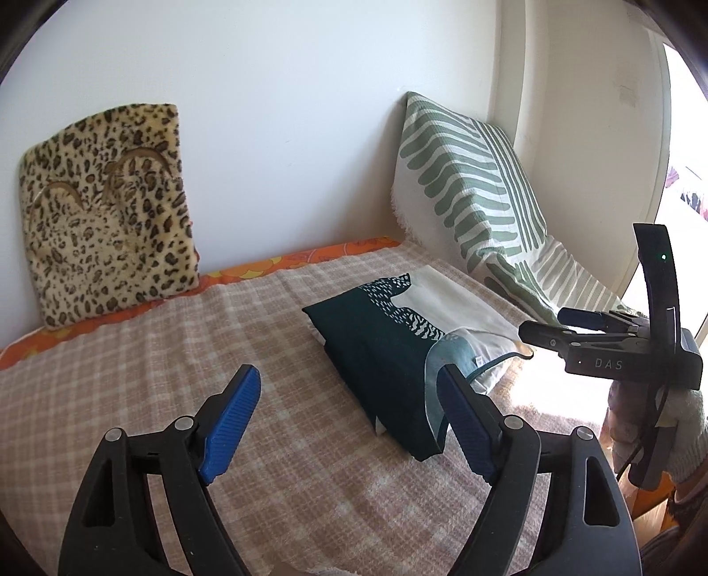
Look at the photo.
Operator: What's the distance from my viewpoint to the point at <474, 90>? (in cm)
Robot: 70.7
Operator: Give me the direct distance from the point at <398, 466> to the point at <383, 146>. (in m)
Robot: 0.695
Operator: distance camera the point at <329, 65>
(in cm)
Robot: 45.4
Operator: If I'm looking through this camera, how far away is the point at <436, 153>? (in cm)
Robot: 59.4
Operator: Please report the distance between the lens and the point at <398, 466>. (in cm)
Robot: 20.0
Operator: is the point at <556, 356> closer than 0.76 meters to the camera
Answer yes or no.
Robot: Yes.
